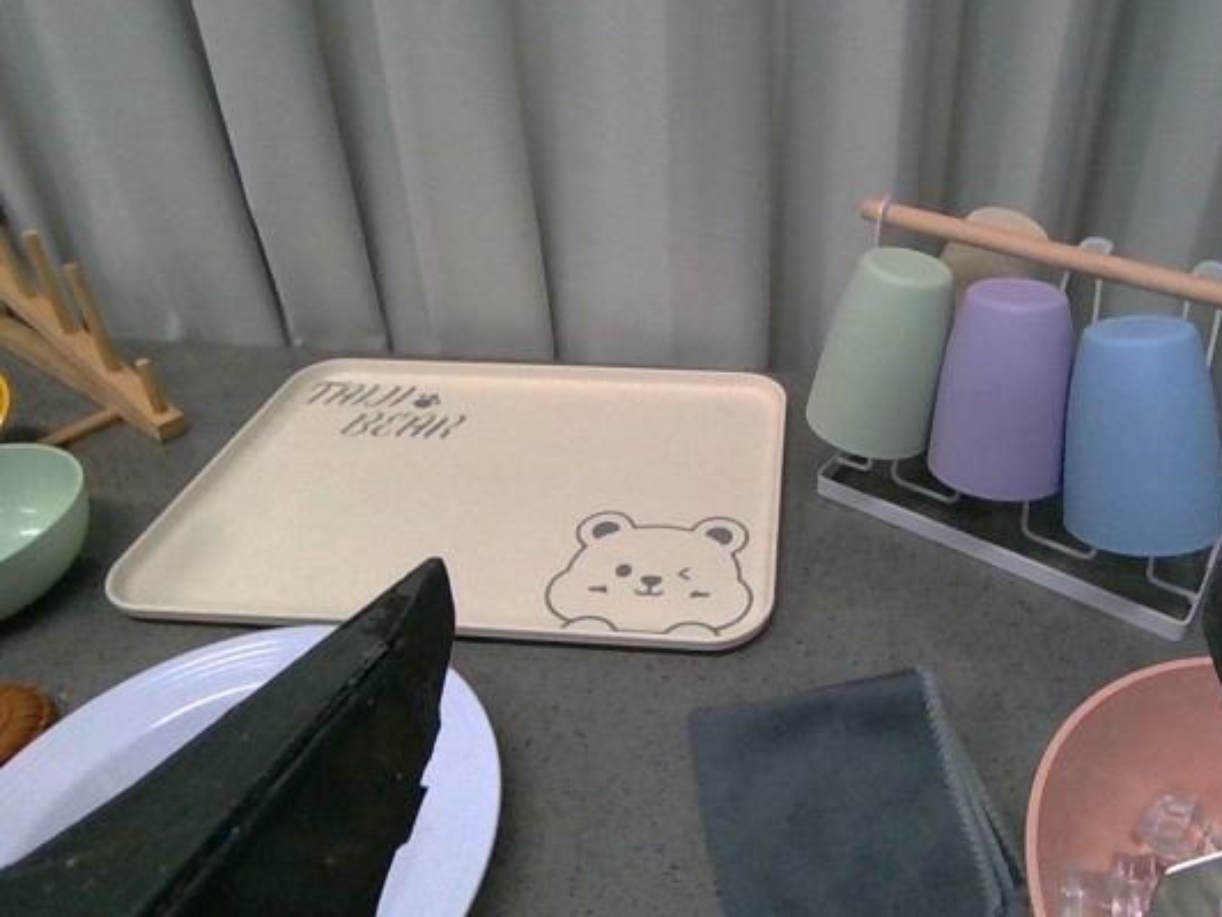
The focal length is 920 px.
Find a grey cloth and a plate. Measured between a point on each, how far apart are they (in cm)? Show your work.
Grey cloth: pixel (844, 803), depth ≈ 39.5 cm
Plate: pixel (95, 754), depth ≈ 39.9 cm
Difference in the image plane ≈ 32.9 cm
Depth difference = 39.9 − 39.5 = 0.4 cm
Total distance = √(difference in the image plane² + depth difference²) = √(32.9² + 0.4²) = 32.9 cm
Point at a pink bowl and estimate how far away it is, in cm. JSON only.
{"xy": [1106, 777], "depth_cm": 34.2}
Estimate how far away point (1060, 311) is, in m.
0.47
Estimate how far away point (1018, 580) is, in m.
0.53
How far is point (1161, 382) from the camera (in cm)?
43.7
